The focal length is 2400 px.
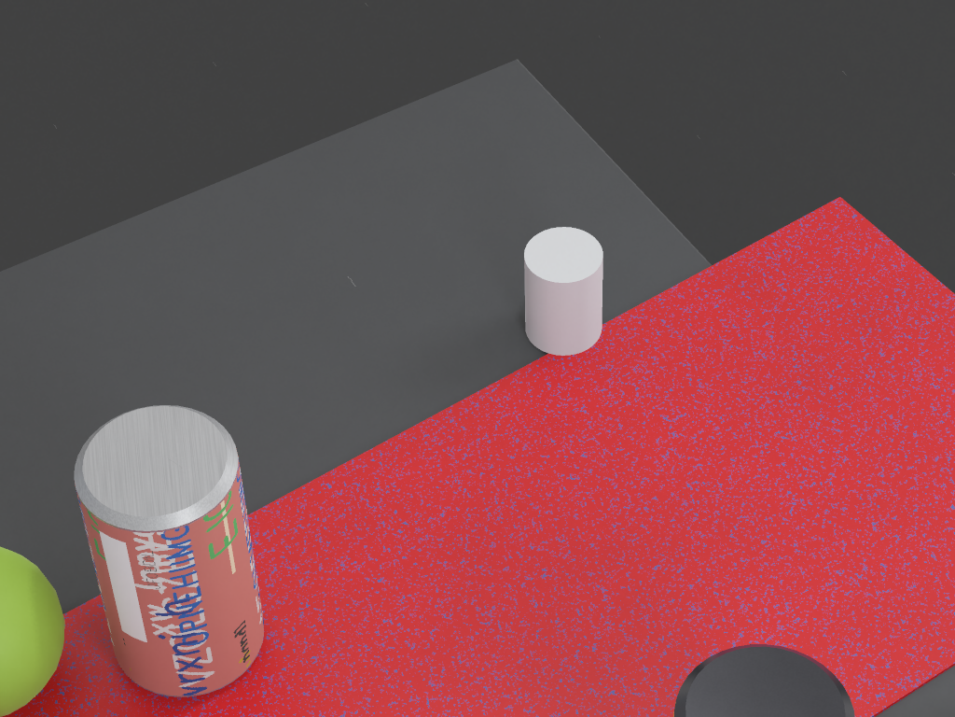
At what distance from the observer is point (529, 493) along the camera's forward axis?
3.613 feet

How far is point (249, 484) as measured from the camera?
1112 mm

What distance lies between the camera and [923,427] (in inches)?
44.16

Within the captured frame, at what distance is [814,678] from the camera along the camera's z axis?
0.88 m

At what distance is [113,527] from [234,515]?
5.1cm

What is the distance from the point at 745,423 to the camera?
112.6 centimetres

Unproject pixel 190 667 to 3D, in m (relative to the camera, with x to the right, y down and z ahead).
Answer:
(-0.121, 0.130, 1.010)

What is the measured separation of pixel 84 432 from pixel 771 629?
33.8 cm

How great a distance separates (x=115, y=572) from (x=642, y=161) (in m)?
1.72

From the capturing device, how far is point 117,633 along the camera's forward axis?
3.312 ft

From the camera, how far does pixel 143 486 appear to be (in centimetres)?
95.1

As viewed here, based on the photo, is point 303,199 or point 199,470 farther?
point 303,199

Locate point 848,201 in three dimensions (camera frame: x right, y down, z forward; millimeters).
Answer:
(399, -169, 2581)

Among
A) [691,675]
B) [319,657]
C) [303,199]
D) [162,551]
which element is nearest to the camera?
[691,675]

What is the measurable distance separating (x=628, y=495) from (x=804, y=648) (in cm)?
11.3

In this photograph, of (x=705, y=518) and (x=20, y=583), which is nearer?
(x=20, y=583)

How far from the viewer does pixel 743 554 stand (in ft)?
3.52
